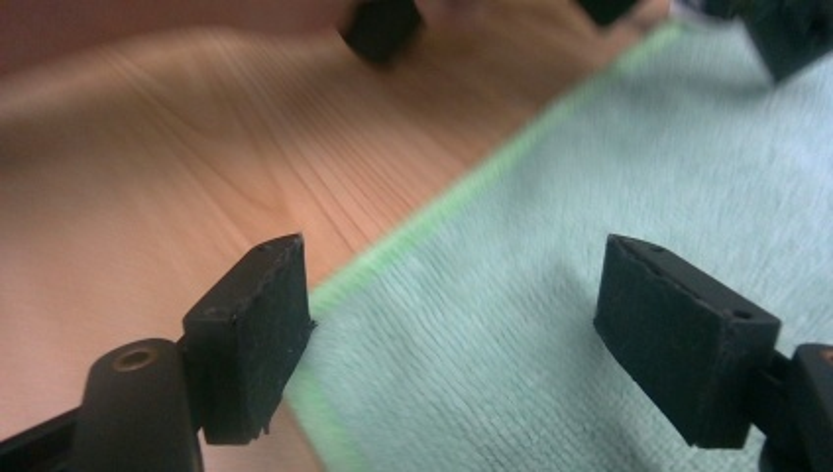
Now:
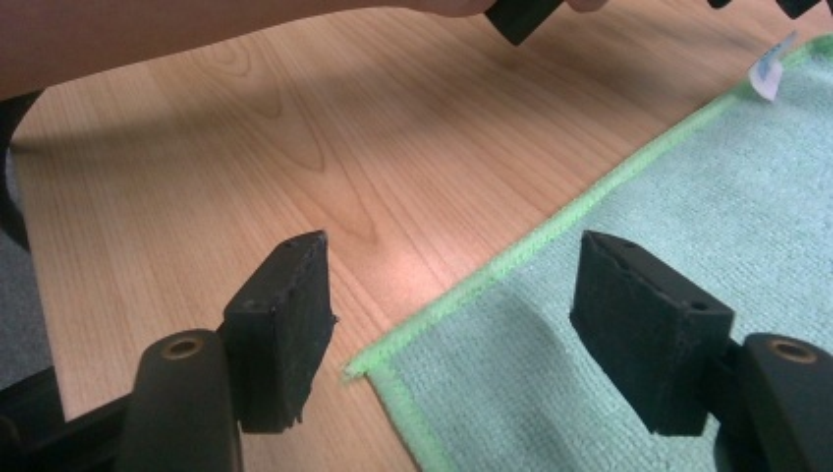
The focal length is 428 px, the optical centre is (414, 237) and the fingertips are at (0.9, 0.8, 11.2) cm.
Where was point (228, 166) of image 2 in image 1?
[129, 151]
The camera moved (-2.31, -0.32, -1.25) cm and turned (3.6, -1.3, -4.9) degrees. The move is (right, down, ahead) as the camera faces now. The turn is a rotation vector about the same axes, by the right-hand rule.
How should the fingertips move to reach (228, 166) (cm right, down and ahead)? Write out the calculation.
Match in image 1: (129, 151)
Lens distortion: small
Corrected for the turn = (129, 151) rotated by (-3.6, 1.3, 4.9) degrees = (153, 157)
Disparity in x = 153 - 228 = -75 px
Pixels from centre = 153 - 414 = -261 px
Depth = (focal length * move right - pixels from centre * move ahead) / disparity = (428 * (-2.31) - (-261) * (-1.25)) / (-75) = (-988.68 - 326.25) / (-75) = -1314.93 / (-75) = 17.5 cm
Right of the camera = (x - centre x) * depth / focal length = (228 - 414) * 17.5 / 428 = -7.6 cm
Down from the camera = (y - centre y) * depth / focal length = (166 - 237) * 17.5 / 428 = -2.9 cm
From the fingertips = (right, down, depth) - fingertips = (-7.6, -2.9, 17.5) - (0.9, 0.8, 11.2) = (-8.5, -3.7, 6.3) cm
Would closing now pinch that exact spot? no
